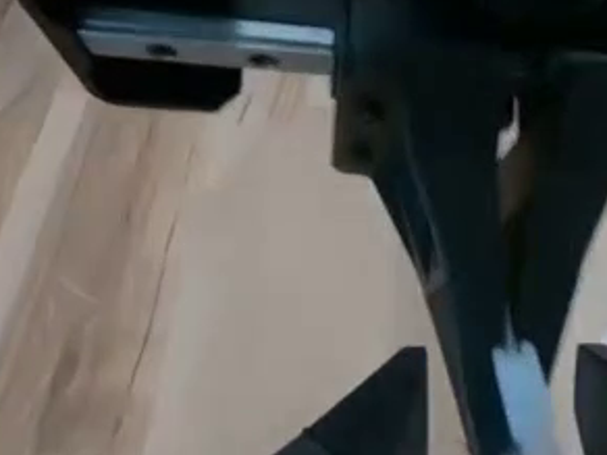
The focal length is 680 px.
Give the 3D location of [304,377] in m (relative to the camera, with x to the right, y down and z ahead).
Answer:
(0.001, 0.063, 0.287)

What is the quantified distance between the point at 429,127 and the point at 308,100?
0.255 metres

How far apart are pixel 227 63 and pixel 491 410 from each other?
8.9 cm

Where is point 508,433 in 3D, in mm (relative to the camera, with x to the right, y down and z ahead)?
(39, 39, 122)

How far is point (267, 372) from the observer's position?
29.0 cm

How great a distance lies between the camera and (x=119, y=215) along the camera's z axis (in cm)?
34.0

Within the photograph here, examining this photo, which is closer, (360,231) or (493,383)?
(493,383)

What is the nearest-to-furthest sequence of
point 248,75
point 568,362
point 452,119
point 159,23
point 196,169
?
point 452,119
point 159,23
point 568,362
point 196,169
point 248,75

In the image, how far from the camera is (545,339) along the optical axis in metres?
0.123

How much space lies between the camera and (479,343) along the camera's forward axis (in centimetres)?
12.3

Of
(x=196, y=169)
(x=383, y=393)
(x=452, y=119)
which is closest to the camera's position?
(x=383, y=393)

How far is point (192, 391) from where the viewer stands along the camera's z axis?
28.9 cm

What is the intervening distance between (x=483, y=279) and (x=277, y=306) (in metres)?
0.190

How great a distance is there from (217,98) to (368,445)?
118 millimetres

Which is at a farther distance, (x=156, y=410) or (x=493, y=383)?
(x=156, y=410)

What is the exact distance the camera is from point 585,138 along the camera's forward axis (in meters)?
0.120

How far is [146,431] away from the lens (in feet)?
0.928

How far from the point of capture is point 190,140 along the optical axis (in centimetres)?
36.2

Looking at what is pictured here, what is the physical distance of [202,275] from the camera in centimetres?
31.8

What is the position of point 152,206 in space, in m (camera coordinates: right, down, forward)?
(-0.069, -0.009, 0.342)

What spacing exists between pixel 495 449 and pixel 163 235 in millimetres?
236

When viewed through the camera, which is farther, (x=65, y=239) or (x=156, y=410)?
(x=65, y=239)

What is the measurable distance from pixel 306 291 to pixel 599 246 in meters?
0.141
